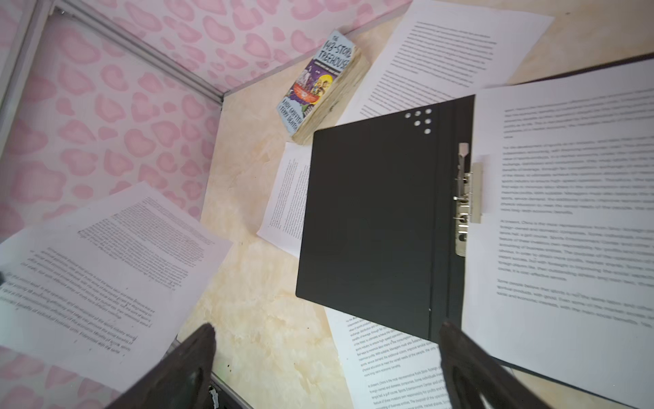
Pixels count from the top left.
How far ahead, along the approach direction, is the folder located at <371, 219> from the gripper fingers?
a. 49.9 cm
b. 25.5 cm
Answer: b
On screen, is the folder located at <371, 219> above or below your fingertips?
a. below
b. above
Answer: b
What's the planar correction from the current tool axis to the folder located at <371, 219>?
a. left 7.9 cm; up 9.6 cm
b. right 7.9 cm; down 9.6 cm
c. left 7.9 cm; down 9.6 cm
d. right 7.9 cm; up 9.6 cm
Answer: b
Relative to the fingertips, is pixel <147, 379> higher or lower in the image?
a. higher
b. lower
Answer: b
